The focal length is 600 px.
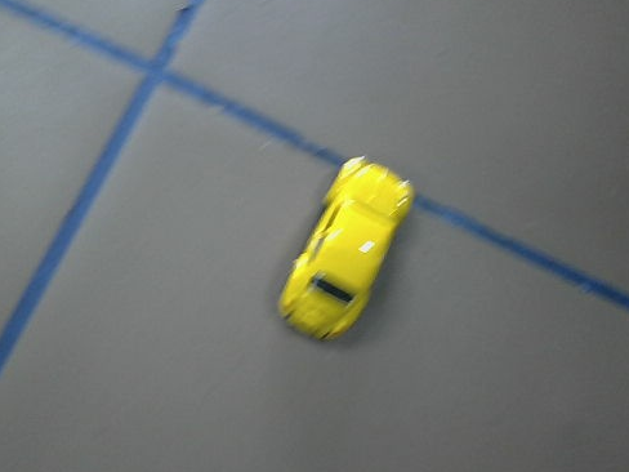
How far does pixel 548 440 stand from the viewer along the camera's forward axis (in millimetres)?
370

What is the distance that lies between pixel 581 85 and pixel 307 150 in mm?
212

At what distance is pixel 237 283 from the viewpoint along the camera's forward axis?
0.35 metres

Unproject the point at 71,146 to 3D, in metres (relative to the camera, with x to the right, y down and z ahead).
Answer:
(-0.143, -0.053, 0.349)

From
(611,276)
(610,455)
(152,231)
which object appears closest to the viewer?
(152,231)

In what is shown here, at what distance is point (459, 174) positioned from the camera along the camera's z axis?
40.3 cm

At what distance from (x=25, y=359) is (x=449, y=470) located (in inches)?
9.80

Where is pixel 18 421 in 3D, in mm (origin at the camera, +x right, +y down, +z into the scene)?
(-156, 98, 306)

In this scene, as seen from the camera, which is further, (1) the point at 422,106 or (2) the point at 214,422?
(1) the point at 422,106

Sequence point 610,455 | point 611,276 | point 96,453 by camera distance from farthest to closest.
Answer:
point 611,276, point 610,455, point 96,453

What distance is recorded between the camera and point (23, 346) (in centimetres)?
31.6

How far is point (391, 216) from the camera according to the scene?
1.162ft

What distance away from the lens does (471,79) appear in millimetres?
424

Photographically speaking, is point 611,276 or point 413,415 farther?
point 611,276

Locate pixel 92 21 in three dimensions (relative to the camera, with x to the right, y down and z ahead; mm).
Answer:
(-138, -133, 371)

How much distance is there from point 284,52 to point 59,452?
275 millimetres

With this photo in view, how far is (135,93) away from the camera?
366 millimetres

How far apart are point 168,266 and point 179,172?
0.191ft

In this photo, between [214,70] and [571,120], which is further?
[571,120]

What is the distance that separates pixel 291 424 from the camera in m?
0.34

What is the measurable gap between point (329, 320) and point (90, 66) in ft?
0.69

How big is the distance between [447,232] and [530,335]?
0.274ft

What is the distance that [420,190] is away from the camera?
0.39m
